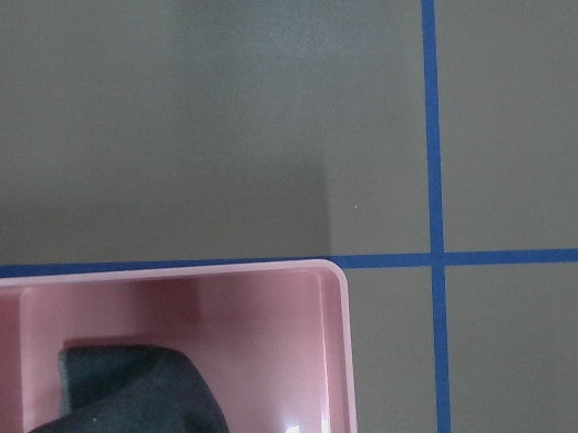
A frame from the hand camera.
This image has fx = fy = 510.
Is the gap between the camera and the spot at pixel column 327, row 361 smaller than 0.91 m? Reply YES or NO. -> YES
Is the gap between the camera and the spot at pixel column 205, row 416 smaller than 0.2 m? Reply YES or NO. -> NO
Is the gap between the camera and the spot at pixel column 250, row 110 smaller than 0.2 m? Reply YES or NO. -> NO
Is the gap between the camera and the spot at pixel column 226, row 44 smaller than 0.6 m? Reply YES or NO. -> YES
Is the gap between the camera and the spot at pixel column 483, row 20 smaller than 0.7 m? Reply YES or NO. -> YES
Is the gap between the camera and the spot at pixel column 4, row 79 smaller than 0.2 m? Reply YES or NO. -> NO
